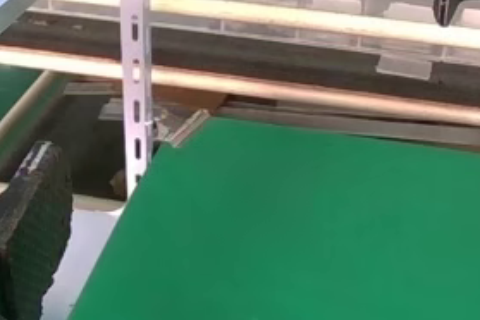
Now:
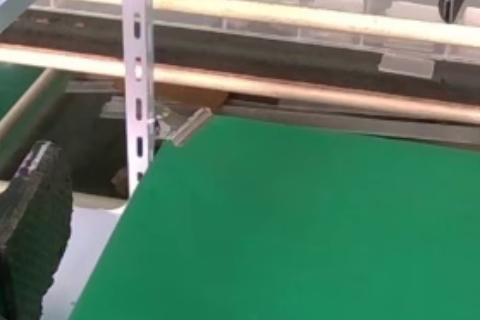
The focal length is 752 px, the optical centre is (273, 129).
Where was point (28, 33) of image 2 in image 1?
[26, 35]
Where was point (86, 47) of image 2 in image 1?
[84, 49]
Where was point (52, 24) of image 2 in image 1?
[50, 26]
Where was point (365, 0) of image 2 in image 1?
[363, 2]
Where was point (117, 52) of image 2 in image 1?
[115, 54]
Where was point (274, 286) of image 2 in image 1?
[272, 287]
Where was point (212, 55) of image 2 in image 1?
[210, 57]
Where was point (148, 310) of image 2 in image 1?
[146, 312]
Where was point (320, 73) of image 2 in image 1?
[318, 74]
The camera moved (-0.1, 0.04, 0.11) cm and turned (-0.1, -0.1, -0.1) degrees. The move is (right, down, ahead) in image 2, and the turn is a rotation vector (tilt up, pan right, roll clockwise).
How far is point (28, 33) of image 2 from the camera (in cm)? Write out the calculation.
In image 1: (26, 35)
Lens distortion: small
Without the rotation = (26, 35) rotated by (0.1, 0.1, 0.1) degrees = (28, 33)
Shift in x = 28 - 28 = 0 px, too small to triangulate
Estimated depth ≈ 107.6 cm
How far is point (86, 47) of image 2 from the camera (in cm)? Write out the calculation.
In image 1: (84, 49)
Lens distortion: small
Without the rotation = (84, 49) rotated by (0.1, 0.1, 0.1) degrees = (86, 47)
Shift in x = 86 - 86 = 0 px, too small to triangulate
Estimated depth ≈ 106.3 cm
